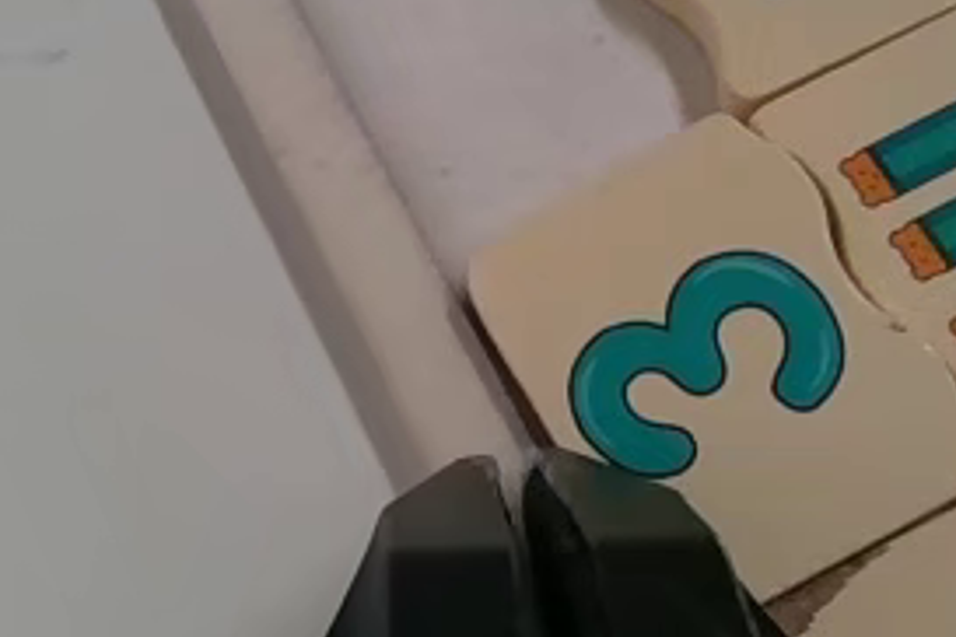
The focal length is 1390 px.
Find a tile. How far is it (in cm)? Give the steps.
Position in the image: (810, 428)
Opposite edges: (602, 179), (847, 554)
Size in the image = sqrt((847 - 602)^2 + (554 - 179)^2) = 448 px
True size: about 3.6 cm
Depth = focal length * true size / size in the image = 1390 * 3.6 / 448 = 11.2 cm
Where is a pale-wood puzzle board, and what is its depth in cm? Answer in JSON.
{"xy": [428, 43], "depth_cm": 12.4}
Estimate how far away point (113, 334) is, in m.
0.12
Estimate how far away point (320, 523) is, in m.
0.11
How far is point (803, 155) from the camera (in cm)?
11.5
